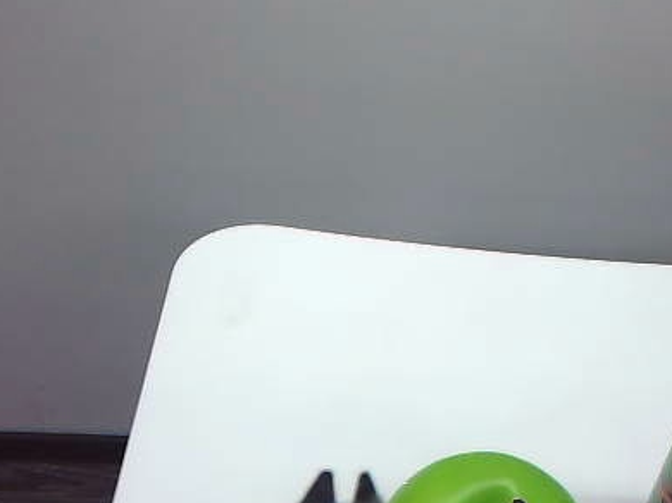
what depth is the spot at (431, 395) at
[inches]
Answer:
16 in from the camera.
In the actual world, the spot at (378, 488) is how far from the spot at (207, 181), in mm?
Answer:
About 568 mm.
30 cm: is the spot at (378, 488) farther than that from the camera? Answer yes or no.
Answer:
yes
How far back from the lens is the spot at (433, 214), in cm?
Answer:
Looks like 90 cm.
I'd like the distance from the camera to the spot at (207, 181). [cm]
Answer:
Roughly 87 cm.
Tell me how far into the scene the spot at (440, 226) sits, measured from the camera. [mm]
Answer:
Depth: 906 mm.
